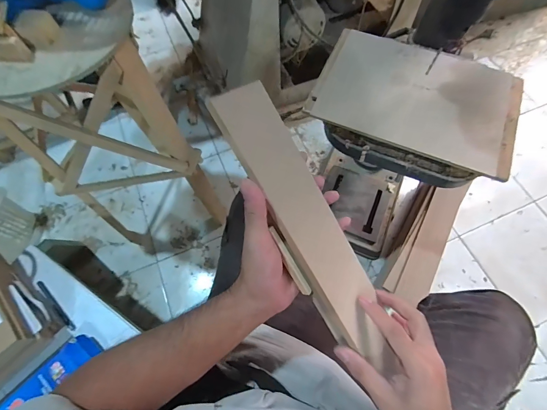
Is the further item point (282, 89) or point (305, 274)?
point (282, 89)

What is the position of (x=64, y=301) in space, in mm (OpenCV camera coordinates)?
(-390, 180, 544)

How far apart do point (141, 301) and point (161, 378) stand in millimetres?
655

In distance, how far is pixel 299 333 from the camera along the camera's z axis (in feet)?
1.396

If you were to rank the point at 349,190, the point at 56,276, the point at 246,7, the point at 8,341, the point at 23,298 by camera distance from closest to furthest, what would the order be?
the point at 8,341
the point at 23,298
the point at 56,276
the point at 246,7
the point at 349,190

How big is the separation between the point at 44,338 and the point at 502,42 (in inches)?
71.48

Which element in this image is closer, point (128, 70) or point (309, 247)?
point (309, 247)

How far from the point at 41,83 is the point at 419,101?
0.538m

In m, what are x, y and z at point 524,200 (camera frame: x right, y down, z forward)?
(0.832, -0.015, 0.969)

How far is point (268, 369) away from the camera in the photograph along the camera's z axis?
0.390m

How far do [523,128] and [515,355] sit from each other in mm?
1011

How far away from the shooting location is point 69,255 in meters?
0.936

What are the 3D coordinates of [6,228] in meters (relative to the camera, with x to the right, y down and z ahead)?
(-0.857, 0.077, 0.936)

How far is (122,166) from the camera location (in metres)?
1.064

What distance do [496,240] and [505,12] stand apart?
1.069m

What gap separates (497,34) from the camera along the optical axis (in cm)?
127.3

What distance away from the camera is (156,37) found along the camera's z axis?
135.6 cm

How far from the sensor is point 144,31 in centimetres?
135.0

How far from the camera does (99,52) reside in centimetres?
37.8

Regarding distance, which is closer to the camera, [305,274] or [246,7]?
[305,274]

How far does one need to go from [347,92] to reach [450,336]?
1.353ft

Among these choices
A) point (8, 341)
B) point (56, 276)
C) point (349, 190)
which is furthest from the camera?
point (349, 190)

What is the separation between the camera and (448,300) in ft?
1.670
